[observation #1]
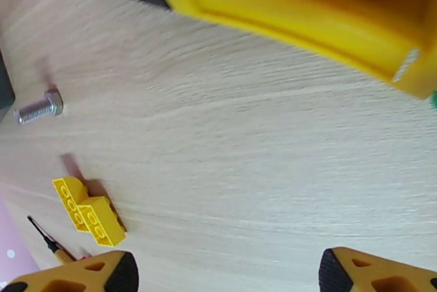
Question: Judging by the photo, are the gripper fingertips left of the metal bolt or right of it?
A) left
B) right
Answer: B

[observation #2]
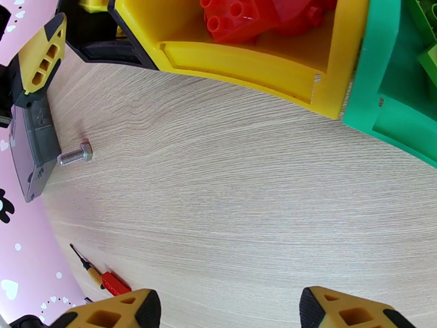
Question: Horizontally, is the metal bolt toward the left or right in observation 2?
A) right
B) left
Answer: B

